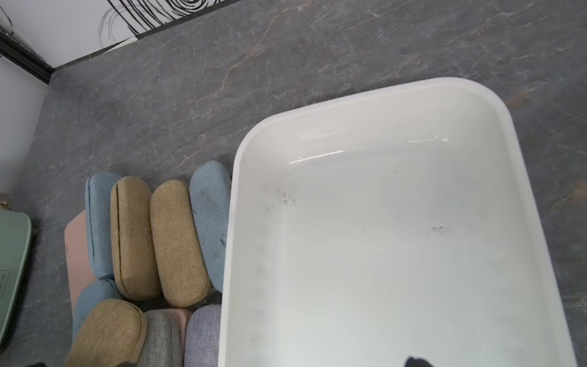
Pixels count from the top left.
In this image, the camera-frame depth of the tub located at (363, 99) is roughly 29.9 cm.
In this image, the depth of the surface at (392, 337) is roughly 28.2 cm.
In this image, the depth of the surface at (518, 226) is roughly 22.5 cm.
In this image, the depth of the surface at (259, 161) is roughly 34.6 cm.
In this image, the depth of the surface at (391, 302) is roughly 29.2 cm.
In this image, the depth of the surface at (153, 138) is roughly 48.5 cm.
